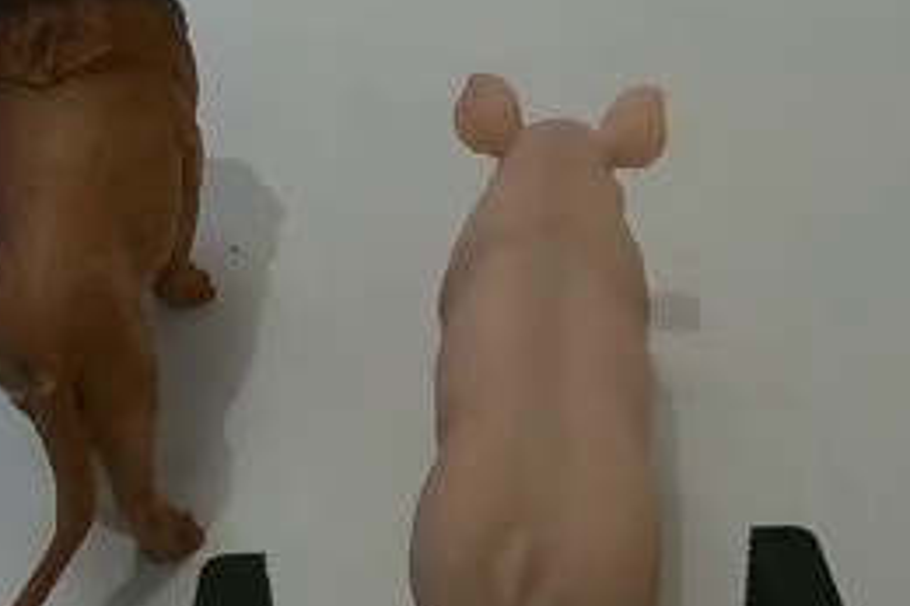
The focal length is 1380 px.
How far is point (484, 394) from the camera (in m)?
0.170
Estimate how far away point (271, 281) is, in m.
0.245
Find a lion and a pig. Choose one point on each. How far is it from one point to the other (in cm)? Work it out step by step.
Lion: pixel (78, 187), depth ≈ 18.9 cm
Pig: pixel (540, 383), depth ≈ 17.1 cm
Difference in the image plane ≈ 6.7 cm
Depth difference = 18.9 - 17.1 = 1.8 cm
Straight-line distance = √(difference in the image plane² + depth difference²) = √(6.7² + 1.8²) = 6.9 cm
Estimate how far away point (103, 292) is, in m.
0.181
